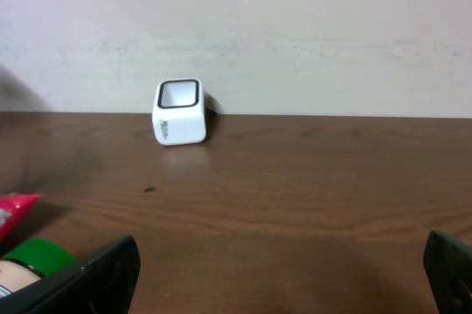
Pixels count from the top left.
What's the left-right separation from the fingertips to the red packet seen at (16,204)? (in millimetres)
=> Best guess: 295 mm to the left.
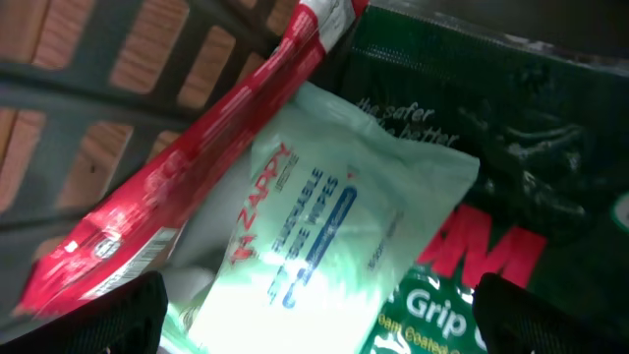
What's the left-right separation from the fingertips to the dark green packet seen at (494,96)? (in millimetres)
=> Best guess: 69 mm to the right.
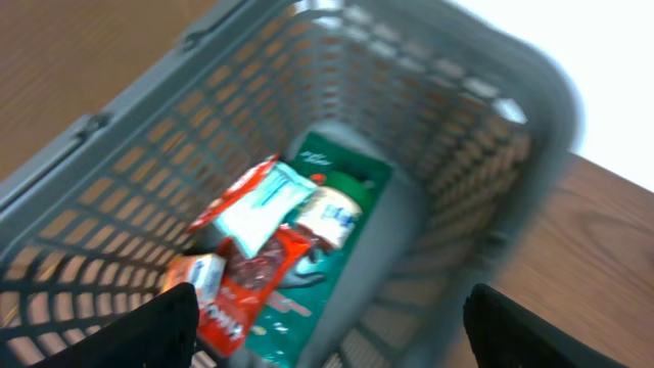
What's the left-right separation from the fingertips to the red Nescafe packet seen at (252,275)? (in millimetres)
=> Best guess: 96 mm to the left.
